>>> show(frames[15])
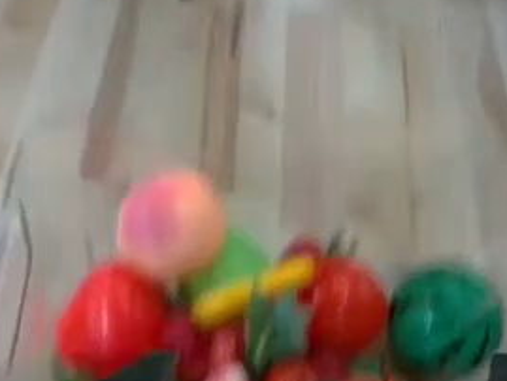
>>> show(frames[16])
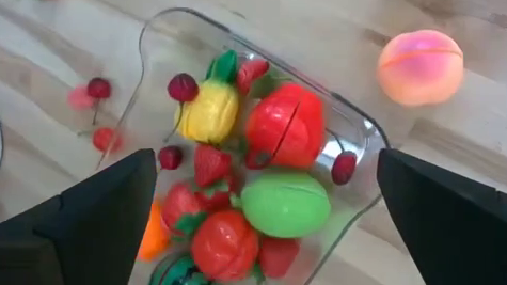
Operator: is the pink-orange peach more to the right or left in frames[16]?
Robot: right
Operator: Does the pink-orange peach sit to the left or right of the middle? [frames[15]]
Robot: left
